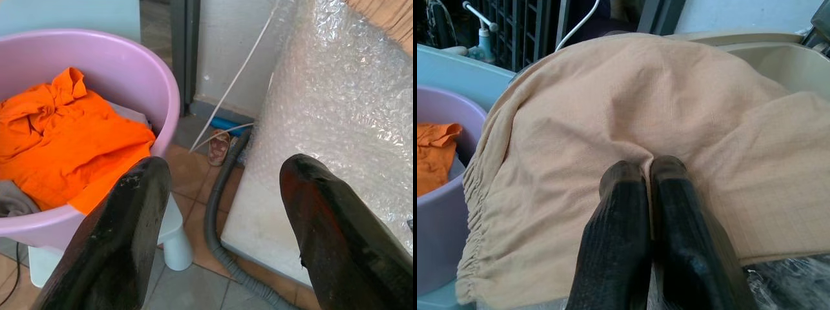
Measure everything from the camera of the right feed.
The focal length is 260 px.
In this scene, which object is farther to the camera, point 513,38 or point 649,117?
point 513,38

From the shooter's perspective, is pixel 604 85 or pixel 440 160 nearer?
pixel 604 85

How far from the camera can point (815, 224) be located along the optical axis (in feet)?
0.266

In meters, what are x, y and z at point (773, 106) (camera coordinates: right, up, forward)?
(0.061, 0.017, 0.104)

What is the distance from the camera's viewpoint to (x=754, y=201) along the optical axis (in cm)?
9.0

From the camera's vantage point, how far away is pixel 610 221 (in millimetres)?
63

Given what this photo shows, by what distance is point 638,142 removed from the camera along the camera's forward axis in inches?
4.25

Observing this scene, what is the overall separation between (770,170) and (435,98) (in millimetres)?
604

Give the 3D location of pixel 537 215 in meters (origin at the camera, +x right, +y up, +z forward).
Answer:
(-0.040, -0.031, 0.123)

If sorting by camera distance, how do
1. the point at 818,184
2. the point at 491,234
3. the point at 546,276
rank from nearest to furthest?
the point at 818,184 → the point at 546,276 → the point at 491,234

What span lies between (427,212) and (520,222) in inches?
11.19

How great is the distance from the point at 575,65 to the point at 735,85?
8.1 cm

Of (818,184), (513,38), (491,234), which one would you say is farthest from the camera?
(513,38)

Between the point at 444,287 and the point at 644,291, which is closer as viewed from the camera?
the point at 644,291

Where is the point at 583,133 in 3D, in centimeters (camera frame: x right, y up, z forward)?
(-1.7, 0.7, 11.2)

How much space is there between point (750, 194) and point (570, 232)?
7.3 cm

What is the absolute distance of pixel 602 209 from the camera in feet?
0.221

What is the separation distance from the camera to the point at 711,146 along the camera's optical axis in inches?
4.04

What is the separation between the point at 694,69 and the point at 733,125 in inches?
1.38

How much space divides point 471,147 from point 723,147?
0.543 metres

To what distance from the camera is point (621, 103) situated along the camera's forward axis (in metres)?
0.112

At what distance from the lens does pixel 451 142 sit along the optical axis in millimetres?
500

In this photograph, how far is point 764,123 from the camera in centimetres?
10.0
